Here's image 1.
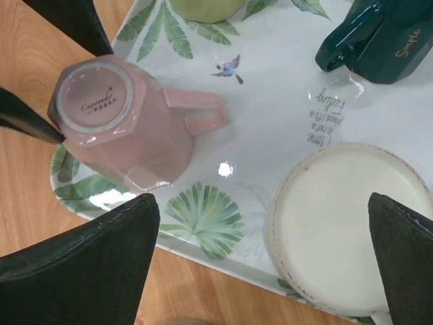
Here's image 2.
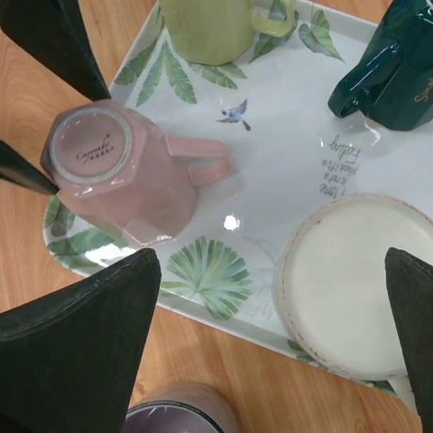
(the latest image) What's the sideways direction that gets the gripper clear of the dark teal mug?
Left.

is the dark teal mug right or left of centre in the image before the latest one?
Right.

